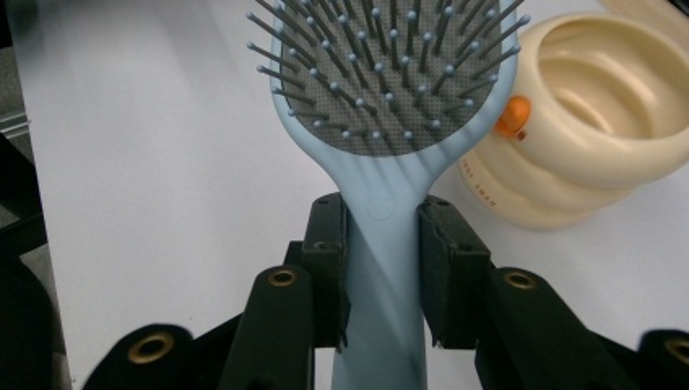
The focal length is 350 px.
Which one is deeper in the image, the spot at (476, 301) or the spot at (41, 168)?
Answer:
the spot at (41, 168)
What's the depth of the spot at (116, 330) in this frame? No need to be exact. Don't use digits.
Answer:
twenty-two centimetres
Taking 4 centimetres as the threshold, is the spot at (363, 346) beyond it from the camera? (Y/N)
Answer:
Y
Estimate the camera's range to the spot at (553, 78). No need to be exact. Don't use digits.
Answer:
twenty-three centimetres
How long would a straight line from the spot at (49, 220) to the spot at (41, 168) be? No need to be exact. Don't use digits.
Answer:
four centimetres
